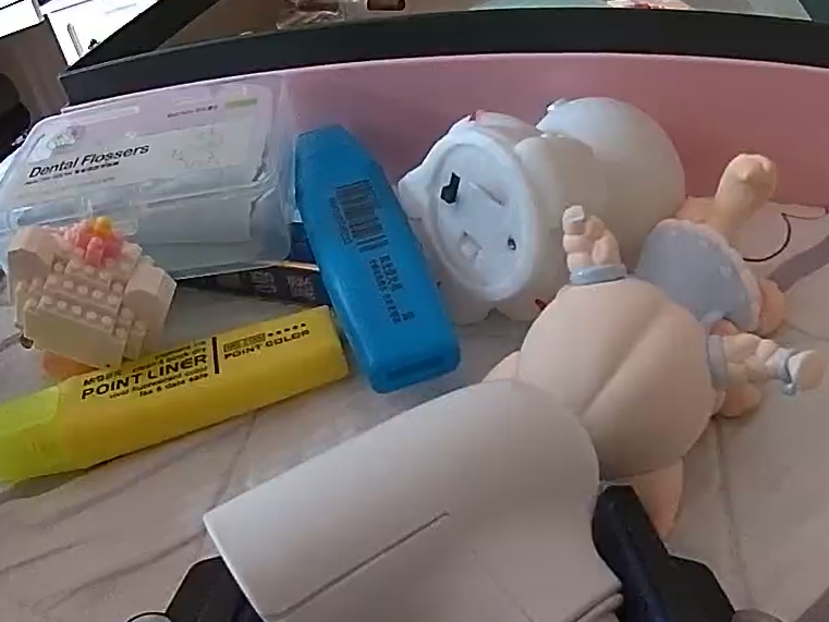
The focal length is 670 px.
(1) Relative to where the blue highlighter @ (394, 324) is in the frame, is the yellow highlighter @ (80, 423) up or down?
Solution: down
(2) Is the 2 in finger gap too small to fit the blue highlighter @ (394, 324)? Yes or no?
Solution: no
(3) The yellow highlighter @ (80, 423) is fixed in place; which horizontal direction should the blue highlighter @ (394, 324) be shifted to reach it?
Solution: left
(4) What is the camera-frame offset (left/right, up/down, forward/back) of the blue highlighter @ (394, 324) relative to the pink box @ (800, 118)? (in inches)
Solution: left 4.4; down 2.3; back 0.9
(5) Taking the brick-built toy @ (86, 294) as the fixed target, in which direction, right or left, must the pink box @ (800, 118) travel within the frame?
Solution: left
